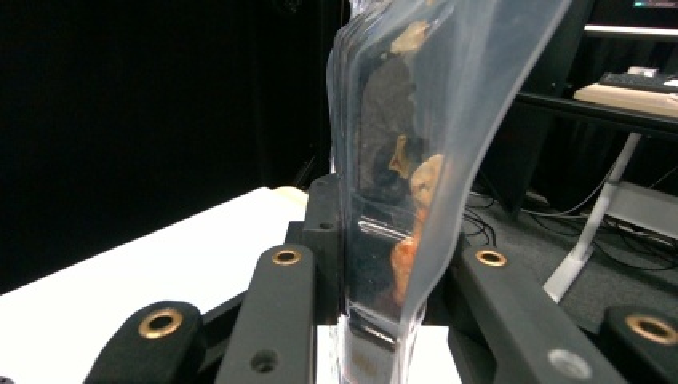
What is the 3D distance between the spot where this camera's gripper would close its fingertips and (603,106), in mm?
995

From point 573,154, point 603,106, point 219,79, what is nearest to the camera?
point 603,106

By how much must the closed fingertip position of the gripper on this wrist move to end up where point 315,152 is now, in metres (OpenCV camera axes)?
(-0.112, -0.184, 1.481)

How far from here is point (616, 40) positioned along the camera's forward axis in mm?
1491

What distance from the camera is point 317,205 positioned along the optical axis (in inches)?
3.65

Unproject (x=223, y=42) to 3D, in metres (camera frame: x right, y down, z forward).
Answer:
(-0.386, -0.500, 1.158)

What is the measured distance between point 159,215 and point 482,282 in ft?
4.08

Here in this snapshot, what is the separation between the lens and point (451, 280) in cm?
7.9

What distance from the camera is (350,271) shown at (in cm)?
8.4

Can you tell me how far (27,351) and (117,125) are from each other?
2.612 ft

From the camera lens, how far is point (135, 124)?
3.327 feet

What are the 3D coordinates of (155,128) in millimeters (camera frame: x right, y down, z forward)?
(-561, -193, 1064)

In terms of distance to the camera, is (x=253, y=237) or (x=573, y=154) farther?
(x=573, y=154)

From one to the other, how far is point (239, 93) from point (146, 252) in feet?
2.95

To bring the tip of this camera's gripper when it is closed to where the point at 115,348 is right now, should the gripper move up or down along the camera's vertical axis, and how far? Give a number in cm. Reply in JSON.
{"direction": "down", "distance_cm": 1.7}

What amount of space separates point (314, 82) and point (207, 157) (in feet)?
1.79

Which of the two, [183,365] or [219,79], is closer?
[183,365]

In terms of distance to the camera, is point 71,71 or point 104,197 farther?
point 104,197

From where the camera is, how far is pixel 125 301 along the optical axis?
39.6cm

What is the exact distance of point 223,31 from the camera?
45.21 inches

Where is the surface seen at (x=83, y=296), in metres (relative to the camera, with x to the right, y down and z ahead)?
(-0.296, 0.123, 0.402)

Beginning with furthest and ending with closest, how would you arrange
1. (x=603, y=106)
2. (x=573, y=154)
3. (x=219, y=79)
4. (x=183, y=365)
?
1. (x=573, y=154)
2. (x=219, y=79)
3. (x=603, y=106)
4. (x=183, y=365)

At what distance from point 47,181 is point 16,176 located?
0.192ft

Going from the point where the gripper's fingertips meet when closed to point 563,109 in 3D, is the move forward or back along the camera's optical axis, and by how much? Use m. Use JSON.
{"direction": "forward", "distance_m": 0.752}

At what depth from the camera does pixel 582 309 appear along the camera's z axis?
127.2cm

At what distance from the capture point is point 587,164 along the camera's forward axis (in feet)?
5.50

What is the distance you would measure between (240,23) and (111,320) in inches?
42.95
